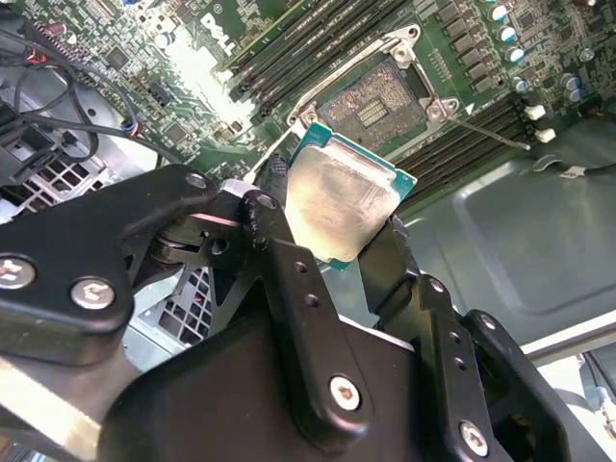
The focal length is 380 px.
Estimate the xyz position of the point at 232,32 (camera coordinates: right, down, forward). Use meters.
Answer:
(-0.046, -0.123, 0.237)

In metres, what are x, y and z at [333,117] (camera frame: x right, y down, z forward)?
(0.019, -0.077, 0.263)

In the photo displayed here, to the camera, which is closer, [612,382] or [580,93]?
[580,93]

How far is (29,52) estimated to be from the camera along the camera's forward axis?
0.240m

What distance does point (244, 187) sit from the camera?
0.124m

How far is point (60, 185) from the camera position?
10.79 inches

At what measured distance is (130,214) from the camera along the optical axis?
0.265ft

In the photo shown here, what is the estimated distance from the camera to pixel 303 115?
0.261m

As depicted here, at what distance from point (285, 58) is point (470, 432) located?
0.231 meters

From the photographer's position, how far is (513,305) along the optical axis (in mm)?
204

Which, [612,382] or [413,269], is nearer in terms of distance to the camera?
[413,269]

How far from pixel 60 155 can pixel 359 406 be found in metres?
0.310

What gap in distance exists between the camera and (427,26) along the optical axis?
0.759 feet

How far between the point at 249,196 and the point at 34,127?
0.197 meters

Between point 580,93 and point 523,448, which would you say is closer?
point 523,448

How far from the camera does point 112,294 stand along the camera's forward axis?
62mm

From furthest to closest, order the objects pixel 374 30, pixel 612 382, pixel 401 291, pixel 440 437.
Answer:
pixel 612 382
pixel 374 30
pixel 401 291
pixel 440 437

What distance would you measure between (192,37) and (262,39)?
45 mm

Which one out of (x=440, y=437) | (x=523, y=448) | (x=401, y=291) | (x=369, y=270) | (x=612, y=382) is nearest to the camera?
(x=440, y=437)

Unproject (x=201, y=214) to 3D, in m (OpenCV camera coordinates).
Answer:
(-0.028, -0.004, 0.102)

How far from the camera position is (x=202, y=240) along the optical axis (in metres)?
0.104

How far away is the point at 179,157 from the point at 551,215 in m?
0.256

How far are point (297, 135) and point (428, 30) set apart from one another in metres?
0.105
